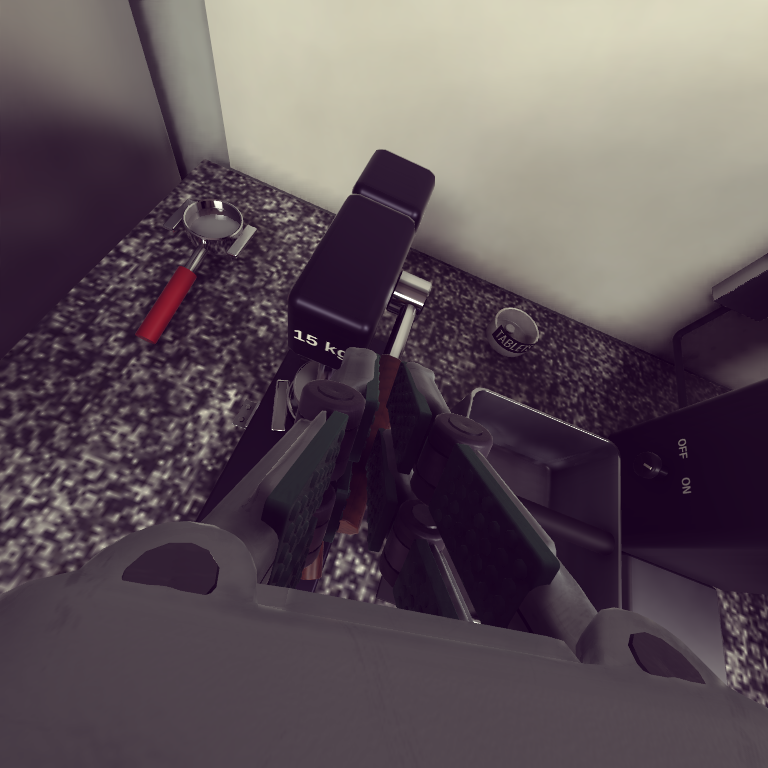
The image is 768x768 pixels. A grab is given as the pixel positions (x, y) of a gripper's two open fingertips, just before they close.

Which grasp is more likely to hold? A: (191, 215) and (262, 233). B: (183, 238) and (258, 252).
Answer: B

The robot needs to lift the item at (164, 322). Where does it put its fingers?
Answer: [[179, 245], [255, 260]]

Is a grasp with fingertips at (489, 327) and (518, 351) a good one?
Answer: No

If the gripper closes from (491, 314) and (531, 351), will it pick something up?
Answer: Yes

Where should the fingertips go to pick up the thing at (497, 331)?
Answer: [[486, 315], [530, 356]]

